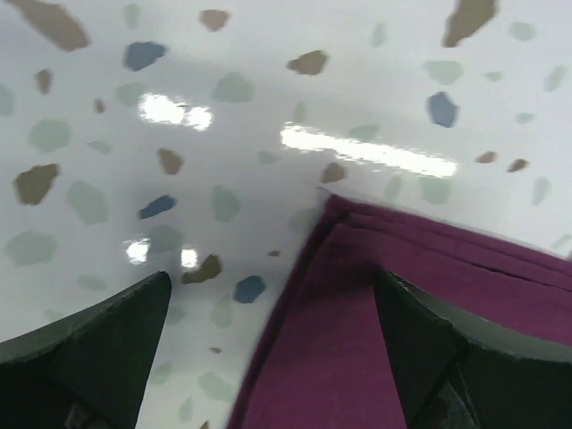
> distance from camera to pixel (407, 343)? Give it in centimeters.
10.9 cm
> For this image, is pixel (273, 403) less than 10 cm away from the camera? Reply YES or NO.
NO
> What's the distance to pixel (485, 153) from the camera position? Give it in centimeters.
15.1 cm
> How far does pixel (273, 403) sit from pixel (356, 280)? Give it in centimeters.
7.6 cm
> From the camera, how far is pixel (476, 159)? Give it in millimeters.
152 mm
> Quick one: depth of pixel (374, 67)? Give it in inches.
5.4 in
